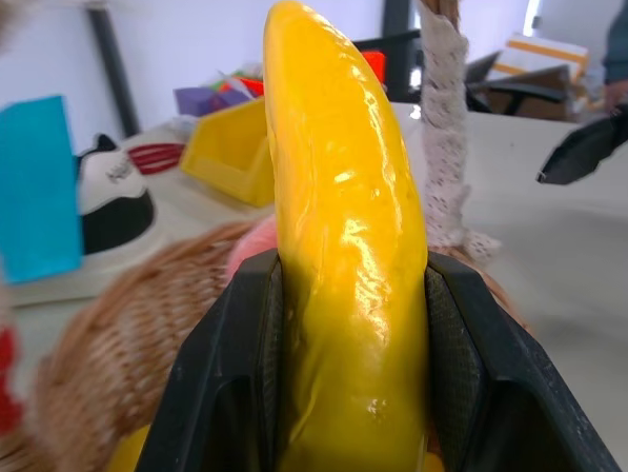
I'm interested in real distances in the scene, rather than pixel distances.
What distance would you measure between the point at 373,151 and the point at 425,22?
0.086 metres

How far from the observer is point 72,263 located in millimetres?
275

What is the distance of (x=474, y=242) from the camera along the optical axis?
7.95 inches

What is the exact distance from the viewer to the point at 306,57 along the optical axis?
101 millimetres

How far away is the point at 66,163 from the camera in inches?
11.90

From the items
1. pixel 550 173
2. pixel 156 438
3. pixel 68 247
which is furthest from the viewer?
pixel 68 247

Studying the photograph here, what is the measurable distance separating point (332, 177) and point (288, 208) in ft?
0.039

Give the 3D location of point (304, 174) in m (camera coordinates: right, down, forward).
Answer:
(-0.002, -0.013, 0.088)

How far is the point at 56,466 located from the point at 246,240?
0.377 feet

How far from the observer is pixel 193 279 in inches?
9.31

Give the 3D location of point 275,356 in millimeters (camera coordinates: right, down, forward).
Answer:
(-7, 21, 72)

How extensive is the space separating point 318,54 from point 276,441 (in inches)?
3.38

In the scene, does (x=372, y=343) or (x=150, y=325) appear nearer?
(x=372, y=343)

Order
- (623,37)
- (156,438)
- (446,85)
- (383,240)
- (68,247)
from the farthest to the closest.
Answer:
(623,37)
(68,247)
(446,85)
(383,240)
(156,438)

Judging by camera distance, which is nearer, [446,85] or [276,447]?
[276,447]

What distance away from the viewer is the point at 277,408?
0.071 m

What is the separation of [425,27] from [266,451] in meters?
0.145

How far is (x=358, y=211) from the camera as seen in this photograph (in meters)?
0.083

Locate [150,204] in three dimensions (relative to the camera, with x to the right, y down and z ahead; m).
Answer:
(-0.142, -0.027, 0.359)

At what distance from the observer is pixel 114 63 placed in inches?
31.65

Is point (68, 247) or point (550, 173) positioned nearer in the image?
point (550, 173)

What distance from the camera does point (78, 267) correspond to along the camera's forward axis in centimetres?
27.5

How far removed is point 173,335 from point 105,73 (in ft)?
2.512
